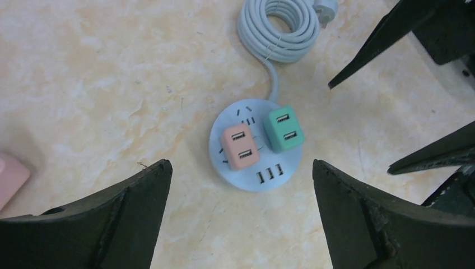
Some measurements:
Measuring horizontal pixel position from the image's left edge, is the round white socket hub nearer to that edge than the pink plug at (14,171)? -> no
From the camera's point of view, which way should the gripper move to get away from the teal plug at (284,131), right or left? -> left
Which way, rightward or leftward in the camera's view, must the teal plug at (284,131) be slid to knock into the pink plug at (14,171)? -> leftward
